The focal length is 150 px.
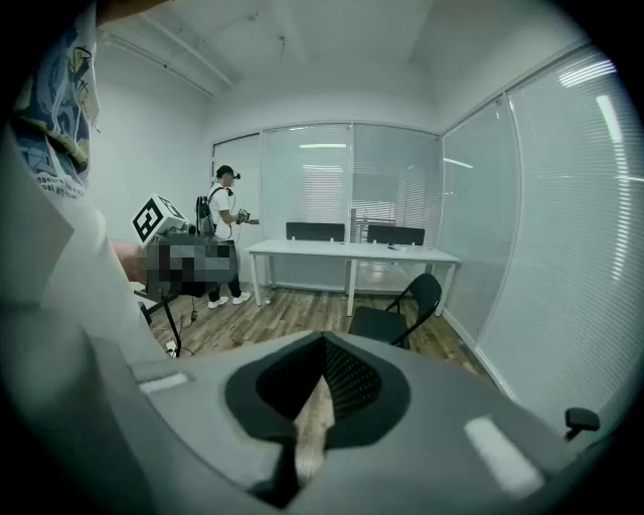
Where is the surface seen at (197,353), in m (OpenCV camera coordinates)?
(-1.115, 0.840, 0.973)

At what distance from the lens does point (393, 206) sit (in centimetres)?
182.5

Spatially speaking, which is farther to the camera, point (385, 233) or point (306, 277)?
point (306, 277)

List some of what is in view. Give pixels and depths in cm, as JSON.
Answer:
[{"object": "folding chair", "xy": [396, 316], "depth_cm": 105.5}]

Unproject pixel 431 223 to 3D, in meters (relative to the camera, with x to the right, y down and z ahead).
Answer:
(1.477, -0.480, 1.813)

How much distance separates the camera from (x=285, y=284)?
90.17 inches

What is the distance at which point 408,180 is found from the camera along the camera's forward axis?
1.71 metres

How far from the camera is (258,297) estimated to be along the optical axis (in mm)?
1765

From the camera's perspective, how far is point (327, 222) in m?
1.98

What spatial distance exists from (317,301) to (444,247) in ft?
6.04

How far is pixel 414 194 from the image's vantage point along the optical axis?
1.75m

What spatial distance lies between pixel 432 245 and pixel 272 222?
2301mm

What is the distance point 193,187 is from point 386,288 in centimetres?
340.5

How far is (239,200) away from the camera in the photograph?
2.04m

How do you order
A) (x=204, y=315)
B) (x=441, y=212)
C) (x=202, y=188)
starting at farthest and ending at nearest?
(x=202, y=188)
(x=441, y=212)
(x=204, y=315)

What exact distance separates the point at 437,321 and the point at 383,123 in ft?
8.49

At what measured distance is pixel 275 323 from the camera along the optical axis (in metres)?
1.51
